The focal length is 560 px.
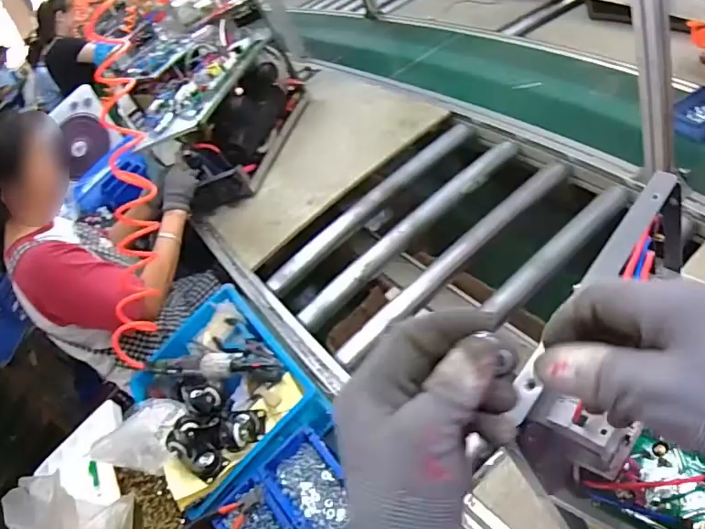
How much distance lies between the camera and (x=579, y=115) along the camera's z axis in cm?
117.2

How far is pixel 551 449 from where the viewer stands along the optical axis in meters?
0.401

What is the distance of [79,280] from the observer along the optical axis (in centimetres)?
107.6

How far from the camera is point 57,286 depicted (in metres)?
1.091

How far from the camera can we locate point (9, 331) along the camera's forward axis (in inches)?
62.62

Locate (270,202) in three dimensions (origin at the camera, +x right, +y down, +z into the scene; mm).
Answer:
(-210, -156, 1406)

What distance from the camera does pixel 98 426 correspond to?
1.052 meters

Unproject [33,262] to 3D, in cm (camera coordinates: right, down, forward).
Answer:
(-71.2, -3.1, 108.8)

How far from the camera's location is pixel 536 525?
2.017ft

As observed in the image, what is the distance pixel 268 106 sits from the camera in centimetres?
156.1

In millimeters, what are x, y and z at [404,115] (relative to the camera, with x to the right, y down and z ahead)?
(119, -391, 1444)

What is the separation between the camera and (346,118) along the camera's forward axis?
1.572m
